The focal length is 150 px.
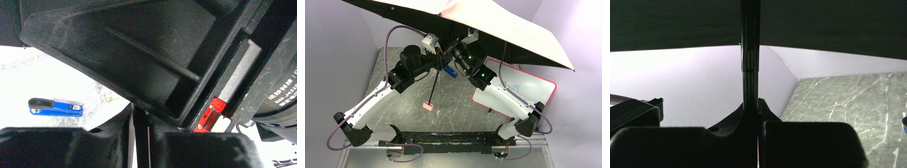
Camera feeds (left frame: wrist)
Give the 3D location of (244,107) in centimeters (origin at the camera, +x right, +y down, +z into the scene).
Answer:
(4.3, 1.0, 6.6)

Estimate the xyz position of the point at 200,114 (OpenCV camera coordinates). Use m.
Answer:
(0.023, 0.013, 0.068)

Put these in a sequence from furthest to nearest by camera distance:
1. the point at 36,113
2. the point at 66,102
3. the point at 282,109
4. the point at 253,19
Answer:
the point at 66,102 → the point at 36,113 → the point at 282,109 → the point at 253,19

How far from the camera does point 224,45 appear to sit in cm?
6.5

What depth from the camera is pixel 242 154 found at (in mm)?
35

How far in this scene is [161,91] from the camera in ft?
0.237

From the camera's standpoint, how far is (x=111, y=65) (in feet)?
0.230

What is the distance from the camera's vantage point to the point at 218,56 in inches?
2.58

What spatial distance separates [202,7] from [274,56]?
0.037 metres

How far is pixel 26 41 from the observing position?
0.065 m

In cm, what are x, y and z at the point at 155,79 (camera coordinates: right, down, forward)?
(0.3, -0.2, 7.2)

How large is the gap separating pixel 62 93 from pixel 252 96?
581 mm

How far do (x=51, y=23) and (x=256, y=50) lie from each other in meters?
0.089

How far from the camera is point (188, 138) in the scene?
0.126 feet

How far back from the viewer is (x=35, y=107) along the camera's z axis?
0.433 meters

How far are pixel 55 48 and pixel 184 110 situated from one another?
0.064 meters

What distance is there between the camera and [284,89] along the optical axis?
7.8 centimetres

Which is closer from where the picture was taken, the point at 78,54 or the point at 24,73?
the point at 78,54

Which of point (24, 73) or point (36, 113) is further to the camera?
point (24, 73)

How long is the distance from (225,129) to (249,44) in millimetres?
38

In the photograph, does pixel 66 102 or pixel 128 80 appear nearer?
pixel 128 80

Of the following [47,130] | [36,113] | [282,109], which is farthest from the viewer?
[36,113]

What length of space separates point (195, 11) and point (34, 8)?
70 mm
